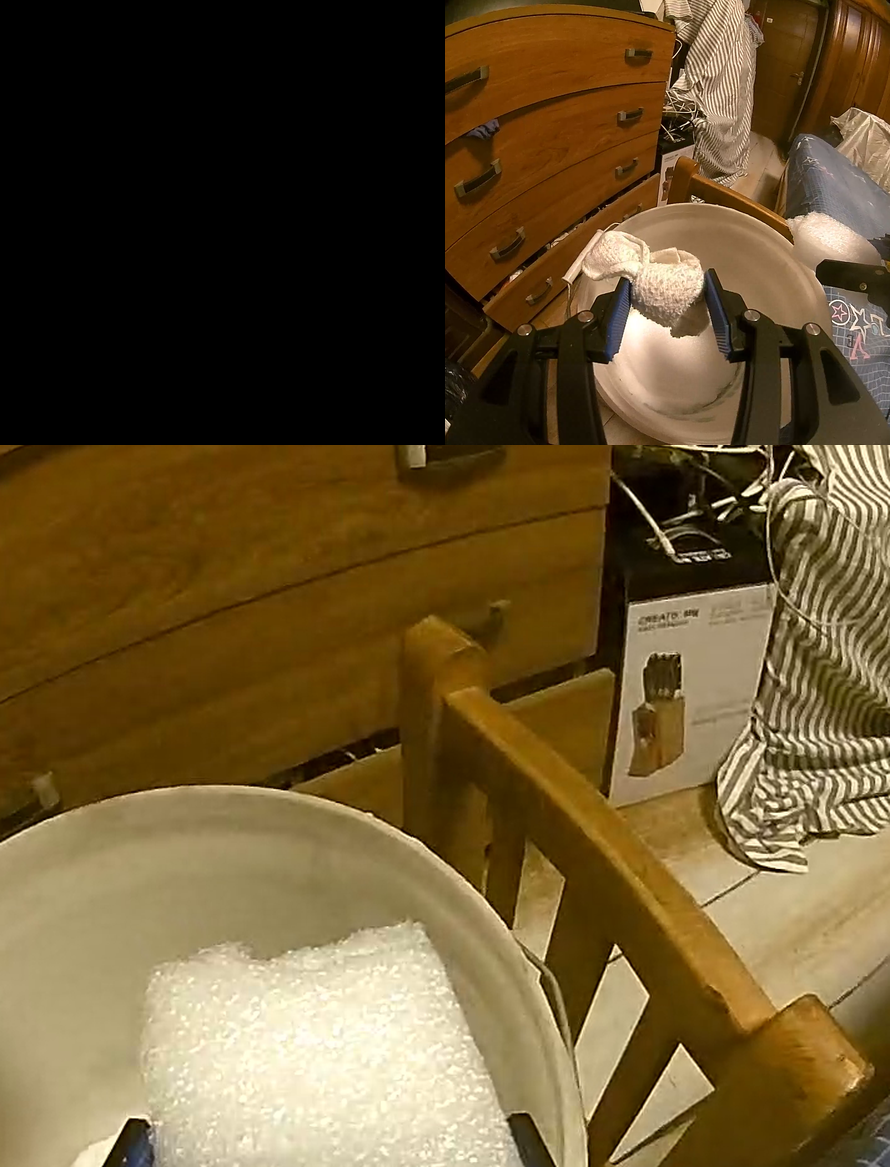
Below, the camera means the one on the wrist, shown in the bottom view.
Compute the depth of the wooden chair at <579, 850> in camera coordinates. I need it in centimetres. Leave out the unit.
25.7
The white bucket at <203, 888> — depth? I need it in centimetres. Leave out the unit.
26.5
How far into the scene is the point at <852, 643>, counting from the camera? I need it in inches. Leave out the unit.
33.8
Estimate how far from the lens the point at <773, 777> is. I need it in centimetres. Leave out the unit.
94.5
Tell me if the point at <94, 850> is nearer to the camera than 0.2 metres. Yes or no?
no
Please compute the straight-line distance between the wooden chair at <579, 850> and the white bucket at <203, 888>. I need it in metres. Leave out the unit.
0.133
